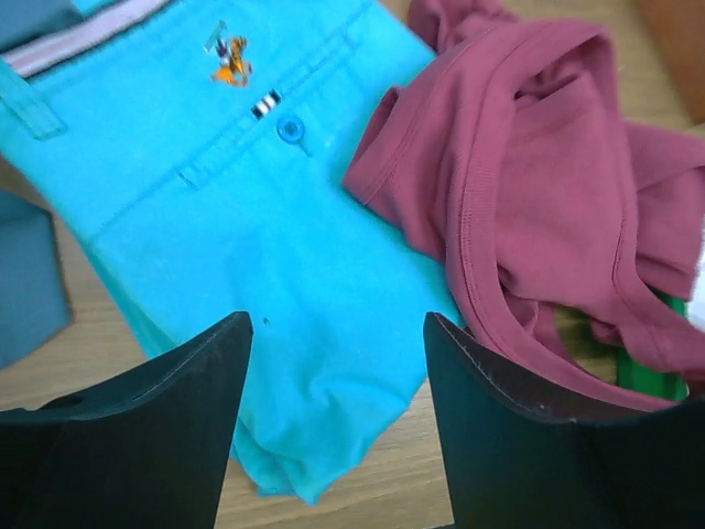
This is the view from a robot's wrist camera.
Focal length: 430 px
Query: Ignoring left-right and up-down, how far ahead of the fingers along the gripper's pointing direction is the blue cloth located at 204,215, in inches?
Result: Roughly 3.6 in ahead of the tips.
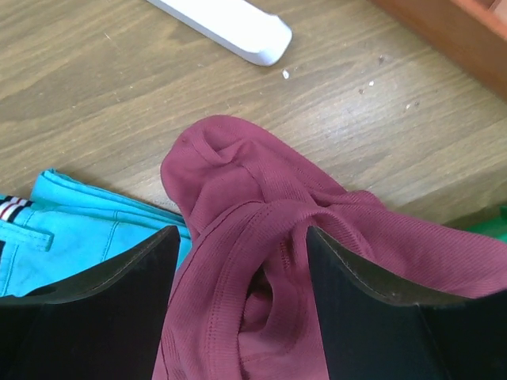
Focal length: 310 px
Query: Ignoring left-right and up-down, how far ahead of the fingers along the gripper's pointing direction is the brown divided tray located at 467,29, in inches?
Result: Roughly 4.9 in ahead of the tips.
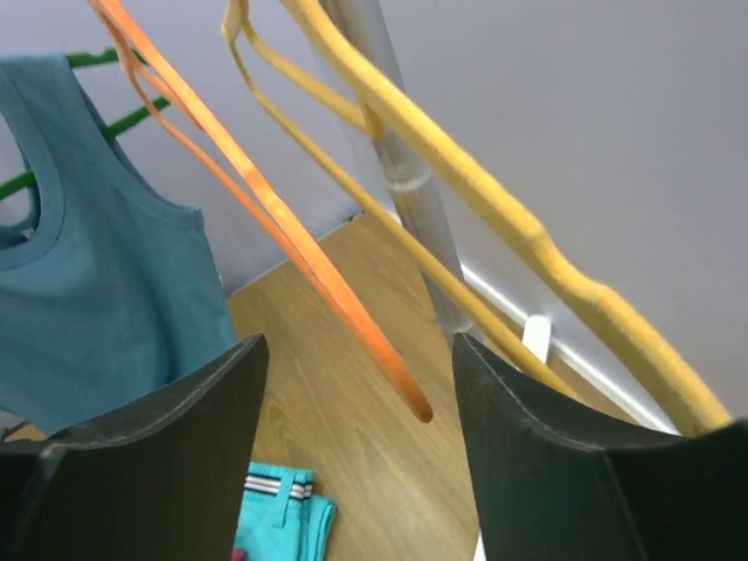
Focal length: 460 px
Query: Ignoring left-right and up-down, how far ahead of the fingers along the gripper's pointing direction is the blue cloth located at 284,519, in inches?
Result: Roughly 1.2 in ahead of the tips.
